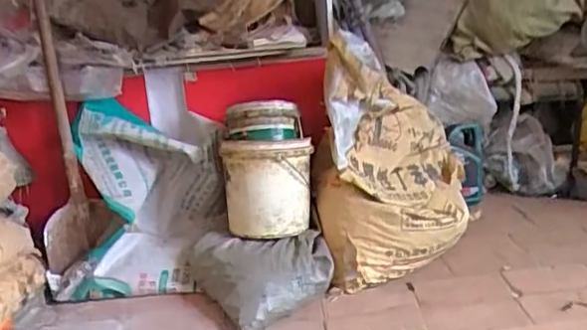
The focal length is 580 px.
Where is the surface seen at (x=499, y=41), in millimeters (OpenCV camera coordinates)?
(913, -548, 2559)

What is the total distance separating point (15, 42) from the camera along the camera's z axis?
1503 mm

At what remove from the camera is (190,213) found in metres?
1.862

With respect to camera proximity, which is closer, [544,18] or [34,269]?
[34,269]

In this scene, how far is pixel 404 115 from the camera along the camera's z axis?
6.613ft

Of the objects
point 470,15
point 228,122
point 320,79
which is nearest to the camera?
point 228,122

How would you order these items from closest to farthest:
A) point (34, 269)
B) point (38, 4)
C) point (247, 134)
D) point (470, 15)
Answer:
point (38, 4), point (34, 269), point (247, 134), point (470, 15)

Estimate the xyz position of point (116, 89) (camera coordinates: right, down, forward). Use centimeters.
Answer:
(-50.0, -21.3, 163.8)

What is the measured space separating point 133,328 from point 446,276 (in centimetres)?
87.1

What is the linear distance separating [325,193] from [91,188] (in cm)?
65.7

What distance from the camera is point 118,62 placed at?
148.5 centimetres

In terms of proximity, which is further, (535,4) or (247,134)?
(535,4)

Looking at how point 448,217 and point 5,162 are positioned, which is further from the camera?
point 448,217

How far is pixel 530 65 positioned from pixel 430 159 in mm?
740

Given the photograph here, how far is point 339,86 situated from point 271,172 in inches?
14.03

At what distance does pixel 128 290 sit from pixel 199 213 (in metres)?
0.366

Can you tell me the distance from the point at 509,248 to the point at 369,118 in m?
0.606

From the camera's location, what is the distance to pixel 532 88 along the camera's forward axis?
2.349 meters

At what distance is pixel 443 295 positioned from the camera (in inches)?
62.97

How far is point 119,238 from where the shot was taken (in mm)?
1581

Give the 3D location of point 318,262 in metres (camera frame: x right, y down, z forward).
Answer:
(0.068, 0.264, 1.560)

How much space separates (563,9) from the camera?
2.194 metres

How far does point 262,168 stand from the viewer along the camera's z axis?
161.5 centimetres
